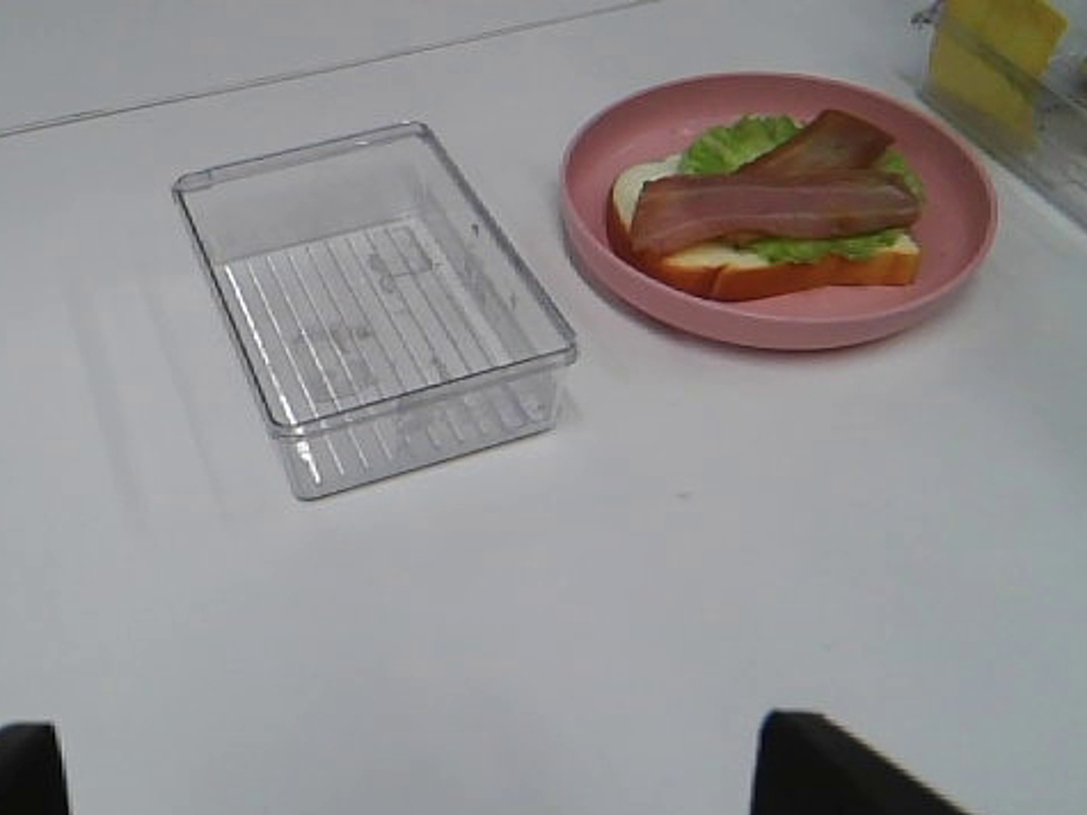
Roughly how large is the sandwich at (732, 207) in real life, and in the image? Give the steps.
Real size ≈ 14.8 cm
Endpoints: (606, 216), (922, 196)
Apparent size = sqrt((922 - 606)^2 + (216 - 196)^2) = 317 px
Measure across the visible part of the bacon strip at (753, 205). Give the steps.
Real size ≈ 13.1 cm
Endpoints: (635, 218), (906, 189)
Apparent size = sqrt((906 - 635)^2 + (218 - 189)^2) = 273 px
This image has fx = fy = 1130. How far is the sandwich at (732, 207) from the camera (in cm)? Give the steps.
Depth = focal length * real size / apparent size = 1130 * 14.8 / 317 = 52.8 cm
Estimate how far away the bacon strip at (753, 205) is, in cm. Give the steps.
Depth = focal length * real size / apparent size = 1130 * 13.1 / 273 = 54.2 cm
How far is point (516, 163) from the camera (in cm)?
63.7
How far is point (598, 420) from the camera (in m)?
0.503
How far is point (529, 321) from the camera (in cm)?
50.1
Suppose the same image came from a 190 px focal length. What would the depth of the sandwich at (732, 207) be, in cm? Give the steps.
Depth = focal length * real size / apparent size = 190 * 14.8 / 317 = 8.9 cm
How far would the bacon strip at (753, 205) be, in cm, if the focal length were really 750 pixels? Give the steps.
Depth = focal length * real size / apparent size = 750 * 13.1 / 273 = 36.0 cm
